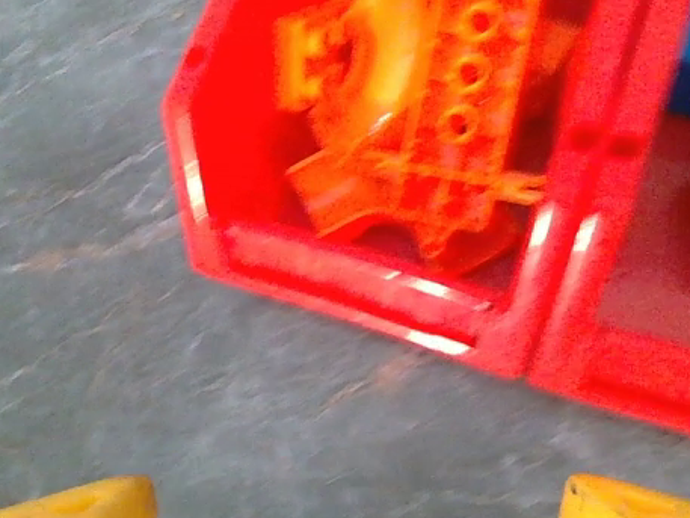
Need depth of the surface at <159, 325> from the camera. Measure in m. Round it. 0.24 m.
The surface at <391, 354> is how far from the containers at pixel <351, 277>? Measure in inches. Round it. 2 in.
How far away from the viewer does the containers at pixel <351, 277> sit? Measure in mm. 187 mm.
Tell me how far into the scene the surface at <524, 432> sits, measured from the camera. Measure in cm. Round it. 20 cm.
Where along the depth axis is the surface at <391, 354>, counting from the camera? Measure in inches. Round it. 9 in.
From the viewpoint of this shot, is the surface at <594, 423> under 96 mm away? No.
